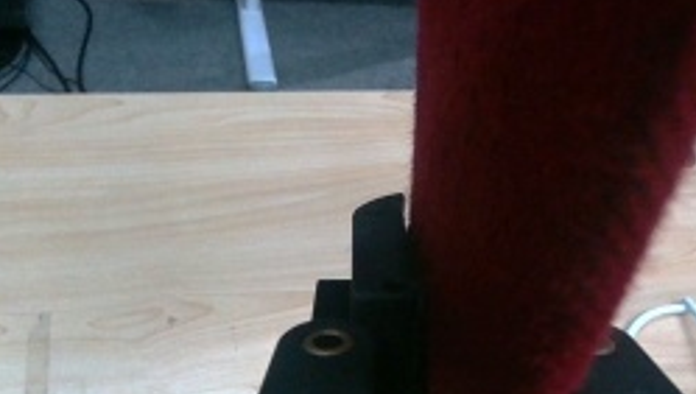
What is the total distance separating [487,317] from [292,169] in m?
0.345

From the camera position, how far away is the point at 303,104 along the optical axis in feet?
1.506

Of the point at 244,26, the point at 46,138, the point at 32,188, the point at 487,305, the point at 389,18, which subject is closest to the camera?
the point at 487,305

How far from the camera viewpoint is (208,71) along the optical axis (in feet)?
4.689

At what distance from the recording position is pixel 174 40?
1.493 metres

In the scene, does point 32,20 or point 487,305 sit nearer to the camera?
point 487,305

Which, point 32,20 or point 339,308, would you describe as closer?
point 339,308

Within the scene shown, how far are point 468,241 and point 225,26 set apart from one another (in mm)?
1606

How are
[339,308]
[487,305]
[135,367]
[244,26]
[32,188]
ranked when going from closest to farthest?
[487,305] < [339,308] < [135,367] < [32,188] < [244,26]

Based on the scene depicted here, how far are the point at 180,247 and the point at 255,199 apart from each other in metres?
0.058

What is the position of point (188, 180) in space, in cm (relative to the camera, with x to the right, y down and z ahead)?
(-10.0, -1.0, 38.4)

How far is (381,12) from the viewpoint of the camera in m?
1.765

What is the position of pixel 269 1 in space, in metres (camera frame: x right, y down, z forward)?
(-0.215, -0.542, 1.710)

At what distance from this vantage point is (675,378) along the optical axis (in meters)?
0.332

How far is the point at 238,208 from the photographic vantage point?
1.224 feet

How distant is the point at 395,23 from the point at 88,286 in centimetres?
154.0

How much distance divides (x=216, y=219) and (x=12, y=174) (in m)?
0.124

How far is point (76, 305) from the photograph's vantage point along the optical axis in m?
0.309

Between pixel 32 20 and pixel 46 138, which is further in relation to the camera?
pixel 32 20

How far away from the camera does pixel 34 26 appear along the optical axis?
1.446 m

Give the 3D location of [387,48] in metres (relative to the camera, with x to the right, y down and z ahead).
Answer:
(0.106, -0.393, 1.628)

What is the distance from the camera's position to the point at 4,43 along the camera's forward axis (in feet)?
4.421

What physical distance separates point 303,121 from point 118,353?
215mm
